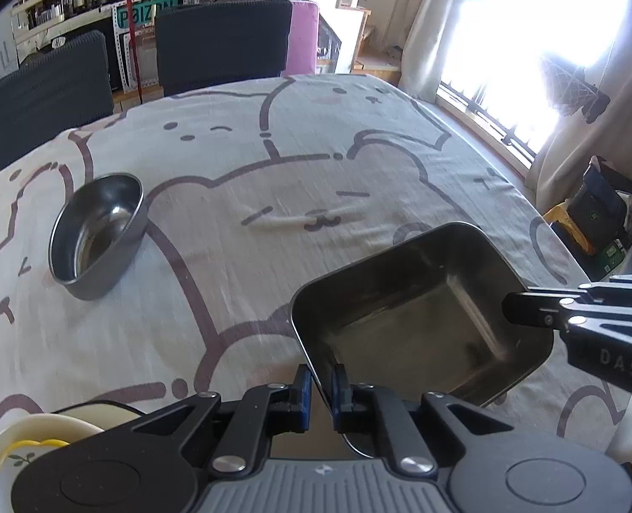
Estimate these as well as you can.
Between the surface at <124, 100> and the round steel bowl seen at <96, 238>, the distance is one hundred eighty-six centimetres.
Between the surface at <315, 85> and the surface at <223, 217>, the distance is thirty-four centimetres.
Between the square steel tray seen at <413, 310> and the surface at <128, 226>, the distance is twenty-two centimetres.
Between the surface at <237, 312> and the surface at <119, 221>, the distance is fifteen centimetres.
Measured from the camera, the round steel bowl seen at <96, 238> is twenty-five centimetres away.
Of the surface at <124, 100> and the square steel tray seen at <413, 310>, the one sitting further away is the surface at <124, 100>.
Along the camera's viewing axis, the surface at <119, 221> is twenty-six centimetres out.
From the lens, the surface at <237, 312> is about twenty-three centimetres away.
